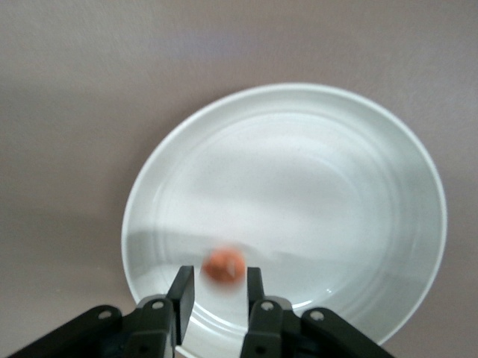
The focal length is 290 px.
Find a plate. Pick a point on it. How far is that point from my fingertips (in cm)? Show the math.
Where the fingertips would meet: at (221, 285), depth ≈ 16.4 cm
Plate: at (313, 186), depth ≈ 18.7 cm
Ahead = object depth - fingertip depth = 18.7 - 16.4 = 2.3 cm
Right of the fingertips ≈ 5.8 cm
Down from the fingertips ≈ -5.5 cm
Distance = sqrt(ahead^2 + right^2 + down^2) = sqrt(2.3^2 + 5.8^2 + (-5.5)^2) = 8.3 cm
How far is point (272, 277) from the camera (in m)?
0.203
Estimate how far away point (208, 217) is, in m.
0.187
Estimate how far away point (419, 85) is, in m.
0.180
